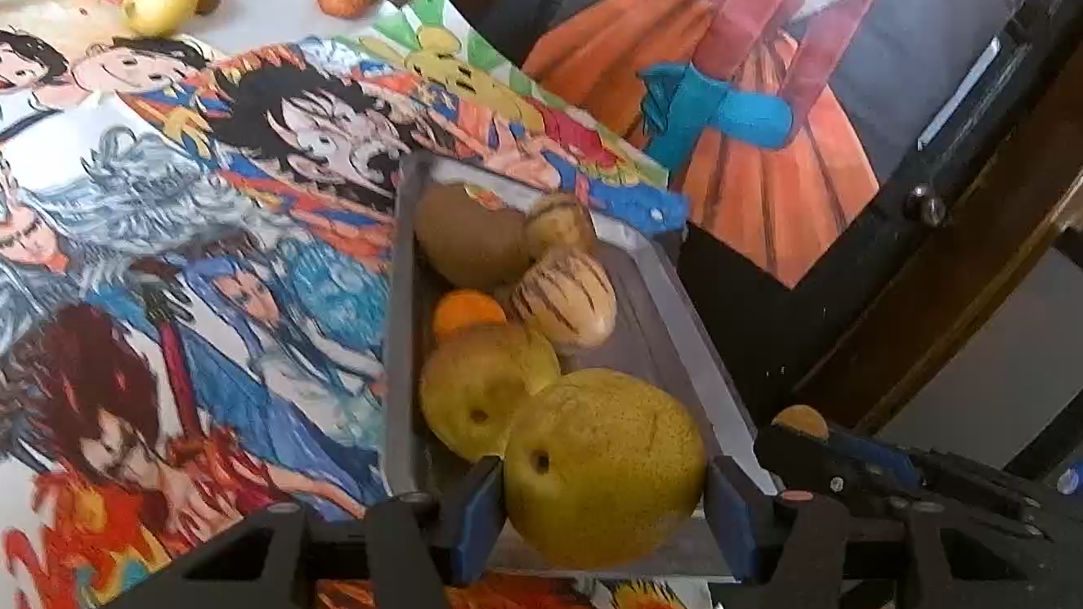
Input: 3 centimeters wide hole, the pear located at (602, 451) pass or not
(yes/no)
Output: no
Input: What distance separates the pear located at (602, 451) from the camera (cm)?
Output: 12.4
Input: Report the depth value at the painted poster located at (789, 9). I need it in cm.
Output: 79.9
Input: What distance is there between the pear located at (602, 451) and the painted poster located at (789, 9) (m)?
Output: 0.885
